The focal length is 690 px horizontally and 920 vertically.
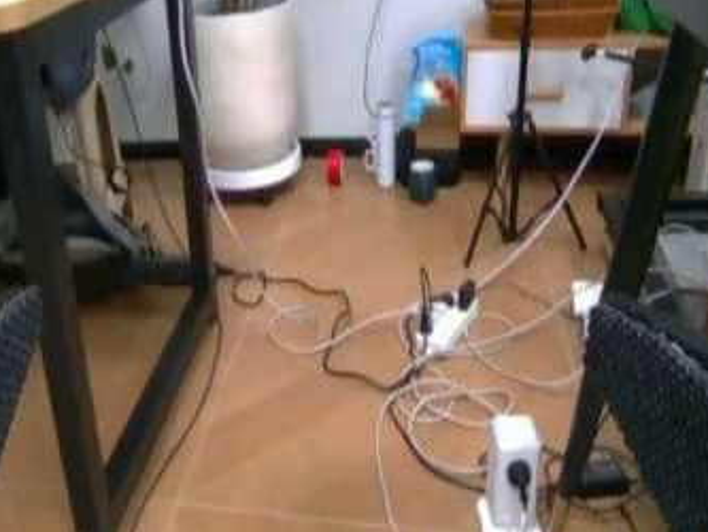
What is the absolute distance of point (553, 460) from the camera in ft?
4.475

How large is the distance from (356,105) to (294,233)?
0.620 metres

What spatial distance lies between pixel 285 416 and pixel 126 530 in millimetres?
395

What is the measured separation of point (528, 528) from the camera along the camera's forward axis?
1.195 m

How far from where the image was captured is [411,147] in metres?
2.429

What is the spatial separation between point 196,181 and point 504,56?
107.4 centimetres

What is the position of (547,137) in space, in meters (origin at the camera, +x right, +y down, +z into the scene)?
(0.615, -0.308, 2.328)

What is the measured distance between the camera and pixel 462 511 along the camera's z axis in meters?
1.262

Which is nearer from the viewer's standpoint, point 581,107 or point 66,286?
point 66,286

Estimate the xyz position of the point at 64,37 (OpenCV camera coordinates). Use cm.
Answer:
(-42.4, -25.3, 97.5)

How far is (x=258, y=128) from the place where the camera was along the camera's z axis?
7.454 ft

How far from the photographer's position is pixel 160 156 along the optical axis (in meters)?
2.755

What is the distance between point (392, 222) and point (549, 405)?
84.4cm

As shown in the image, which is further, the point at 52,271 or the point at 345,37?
the point at 345,37

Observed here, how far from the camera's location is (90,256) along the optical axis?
1666 mm

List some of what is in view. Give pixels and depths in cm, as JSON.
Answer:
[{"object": "power strip", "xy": [517, 471], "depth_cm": 115.7}]

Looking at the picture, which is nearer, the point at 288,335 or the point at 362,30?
the point at 288,335

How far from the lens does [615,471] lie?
1.313 m
